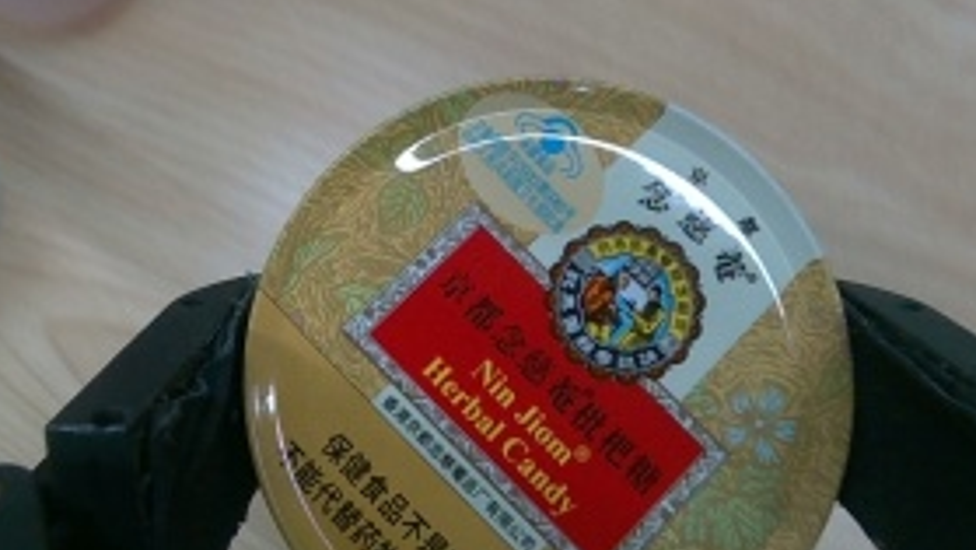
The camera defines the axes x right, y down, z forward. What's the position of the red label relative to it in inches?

[0.4, 0.6, 3.1]

